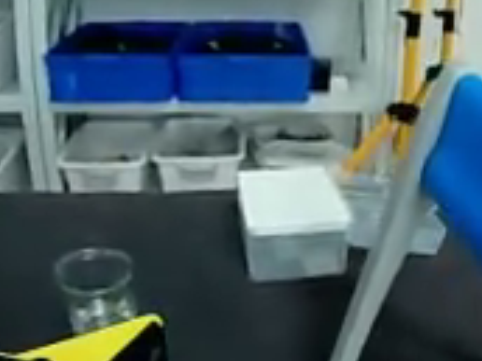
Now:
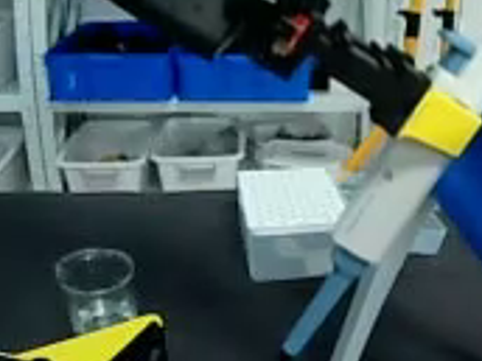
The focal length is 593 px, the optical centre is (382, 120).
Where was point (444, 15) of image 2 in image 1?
[444, 15]
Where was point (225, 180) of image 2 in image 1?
[225, 180]
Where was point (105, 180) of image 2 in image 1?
[105, 180]
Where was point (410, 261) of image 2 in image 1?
[409, 261]
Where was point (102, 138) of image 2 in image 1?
[102, 139]
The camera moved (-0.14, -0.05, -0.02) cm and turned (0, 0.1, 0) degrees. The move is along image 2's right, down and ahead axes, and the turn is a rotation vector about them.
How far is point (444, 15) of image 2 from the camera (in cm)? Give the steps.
Match in image 1: (444, 15)
Lens distortion: small
Corrected for the turn = (444, 15) rotated by (0, -0.1, 0) degrees = (443, 15)
Shift in x = 443 - 444 = -1 px, too small to triangulate
Depth by eye ≈ 201.4 cm
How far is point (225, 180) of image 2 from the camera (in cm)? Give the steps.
Match in image 1: (225, 180)
Lens distortion: small
Corrected for the turn = (225, 180) rotated by (0, -0.1, 0) degrees = (224, 180)
Shift in x = 224 - 225 = -1 px, too small to triangulate
Depth by eye ≈ 190.8 cm
